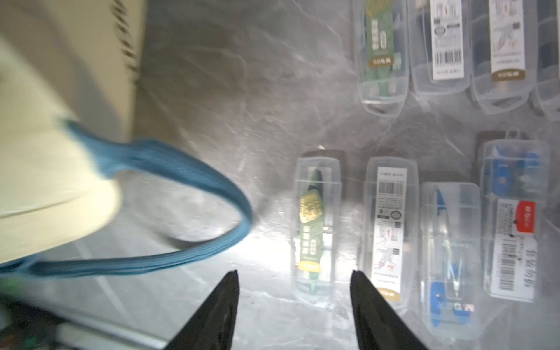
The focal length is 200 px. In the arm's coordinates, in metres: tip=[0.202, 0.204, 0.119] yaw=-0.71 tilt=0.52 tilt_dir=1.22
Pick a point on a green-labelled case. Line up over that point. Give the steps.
Green-labelled case: pixel (315, 230)
Spot straight below the gripper: (310, 226)
Gap right in the image ≈ 0.005 m
Gap up in the image ≈ -0.004 m
Image right, in the arm's axes = (cos(yaw), sin(yaw)) = (cos(-0.71), sin(-0.71)) = (0.758, -0.652)
Image up, in the arm's axes = (-sin(yaw), cos(yaw)) = (0.652, 0.758)
Move = gap right * image right + gap up * image up = 0.005 * (0.758, -0.652) + (-0.004) * (0.652, 0.758) = (0.001, -0.006) m
New position = tip + move = (0.202, 0.204) + (0.001, -0.006) = (0.203, 0.198) m
Length of the move = sqrt(0.001^2 + (-0.006)^2) = 0.006 m
Lined up already (within 0.02 m)? 0.006 < 0.02, so yes
